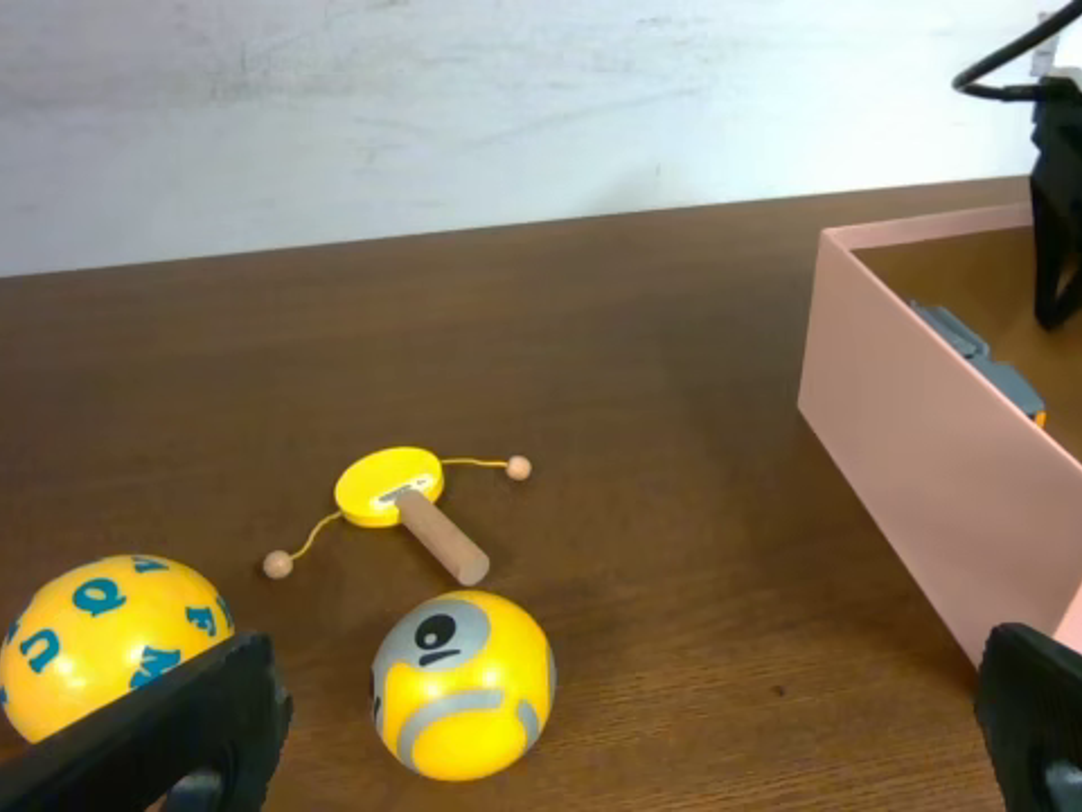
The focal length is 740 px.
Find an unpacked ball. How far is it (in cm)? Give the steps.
Location: (463, 675)
Endpoints: (373, 685), (555, 685)
Size in the image = 555 - 373 = 182 px
True size ≈ 5.5 cm
Depth = focal length * true size / size in the image = 740 * 5.5 / 182 = 22.4 cm
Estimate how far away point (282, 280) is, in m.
0.53
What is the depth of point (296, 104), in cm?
52.1
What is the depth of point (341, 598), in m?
0.30
